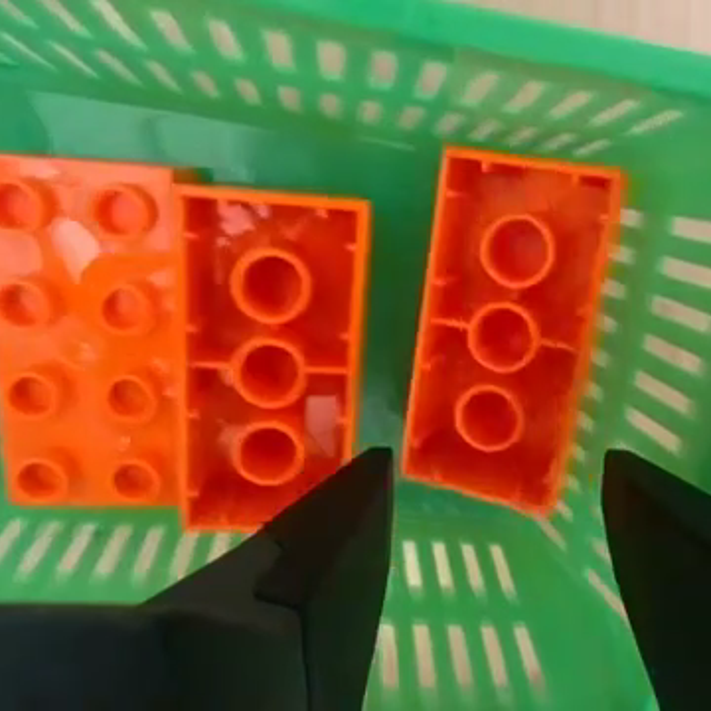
How far from the tips of my gripper is the green tray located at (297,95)? (in cm)
=> 7.7 centimeters
Advance the TCP 3 centimeters along its approach direction: would it remain short of the orange block located at (524,210)?
=> No
I want to touch the orange studded plastic brick located at (72,216). How should I move, in my own frame? (in cm)
=> 7.4 centimeters to the left, 4.1 centimeters up and 1.6 centimeters forward
What lateral offset separates the orange block located at (524,210) from the gripper's fingertips? (in cm)
=> 0.5 centimeters to the right
In the wrist camera image, does the gripper need to move up or down to point straight at the orange block located at (524,210)?
=> Up
